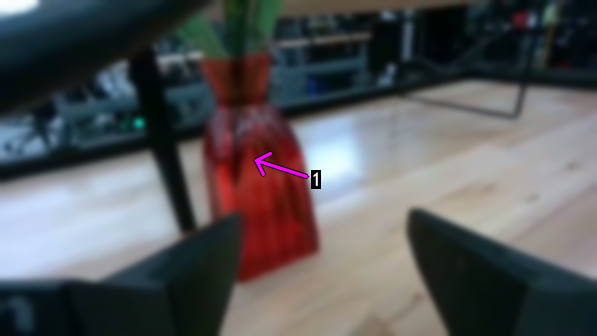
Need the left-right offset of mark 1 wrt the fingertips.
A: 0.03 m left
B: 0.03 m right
A: 0.03 m left
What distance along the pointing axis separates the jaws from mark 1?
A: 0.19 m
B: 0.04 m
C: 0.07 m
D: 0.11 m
B: 0.04 m
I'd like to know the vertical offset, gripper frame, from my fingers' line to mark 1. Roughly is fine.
0.01 m up
